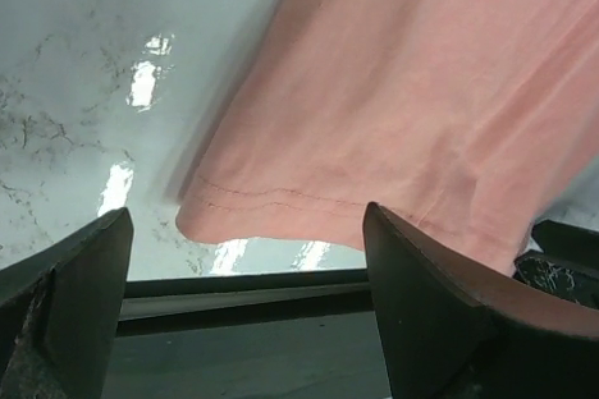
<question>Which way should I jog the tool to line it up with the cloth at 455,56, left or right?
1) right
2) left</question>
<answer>1</answer>
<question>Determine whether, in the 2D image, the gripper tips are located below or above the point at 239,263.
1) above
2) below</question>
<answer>1</answer>
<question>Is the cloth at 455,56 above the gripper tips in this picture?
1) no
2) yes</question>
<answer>2</answer>
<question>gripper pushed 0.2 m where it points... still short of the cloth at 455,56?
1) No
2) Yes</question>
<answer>1</answer>
